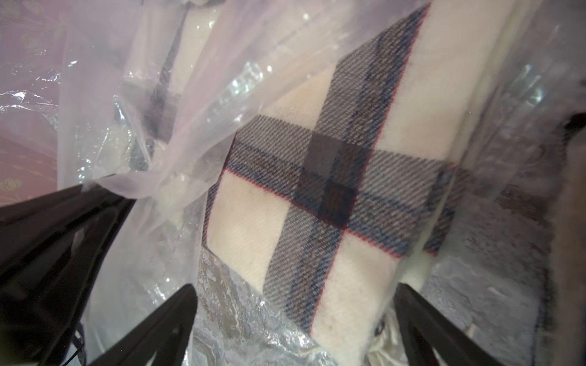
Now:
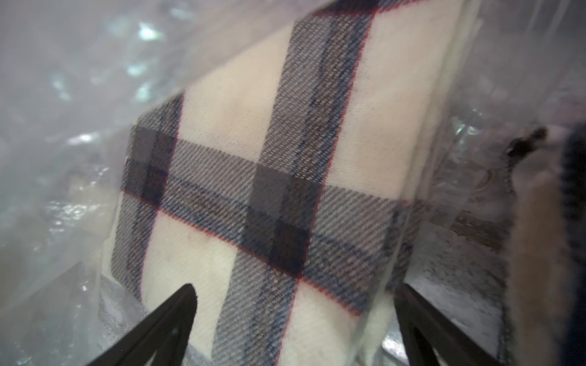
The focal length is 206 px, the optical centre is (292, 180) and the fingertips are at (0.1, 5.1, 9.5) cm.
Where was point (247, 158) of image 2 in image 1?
[304, 126]
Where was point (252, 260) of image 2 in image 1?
[303, 213]
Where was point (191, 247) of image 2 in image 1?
[251, 200]
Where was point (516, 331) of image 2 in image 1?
[558, 294]
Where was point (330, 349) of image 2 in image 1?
[369, 286]
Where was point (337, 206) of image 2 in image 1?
[385, 167]
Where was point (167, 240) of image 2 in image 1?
[231, 194]
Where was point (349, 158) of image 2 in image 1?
[399, 125]
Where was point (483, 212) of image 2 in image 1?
[532, 186]
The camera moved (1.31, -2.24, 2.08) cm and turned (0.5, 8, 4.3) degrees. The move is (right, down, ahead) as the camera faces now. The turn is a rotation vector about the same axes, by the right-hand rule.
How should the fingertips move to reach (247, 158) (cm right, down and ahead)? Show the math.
Match in image 1: (304, 126)
Lens distortion: small, but non-square pixels can throw off triangulation
Depth ≈ 13.4 cm
Right of the camera = (x - centre x) · depth / focal length = (247 - 292) · 13.4 / 206 = -2.9 cm
Down from the camera = (y - centre y) · depth / focal length = (158 - 180) · 13.4 / 206 = -1.4 cm
From the fingertips = (right, down, depth) - fingertips = (-2.9, -1.4, 13.4) - (0.1, 5.1, 9.5) = (-3.0, -6.5, 3.9) cm
Between the fingers? no
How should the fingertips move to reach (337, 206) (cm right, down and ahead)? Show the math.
Match in image 1: (385, 167)
Lens distortion: small, but non-square pixels can throw off triangulation
Depth ≈ 11.1 cm
Right of the camera = (x - centre x) · depth / focal length = (337 - 292) · 11.1 / 206 = 2.4 cm
Down from the camera = (y - centre y) · depth / focal length = (206 - 180) · 11.1 / 206 = 1.4 cm
From the fingertips = (right, down, depth) - fingertips = (2.4, 1.4, 11.1) - (0.1, 5.1, 9.5) = (2.3, -3.7, 1.6) cm
Between the fingers? no
